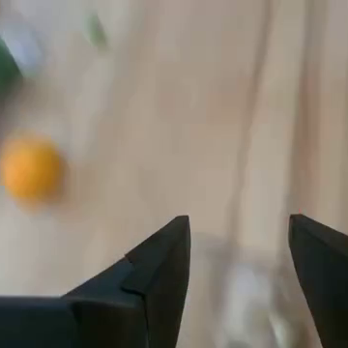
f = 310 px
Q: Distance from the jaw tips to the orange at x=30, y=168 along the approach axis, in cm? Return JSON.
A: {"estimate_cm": 21.2}
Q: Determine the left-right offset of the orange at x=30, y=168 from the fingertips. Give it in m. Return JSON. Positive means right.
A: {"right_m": -0.197}
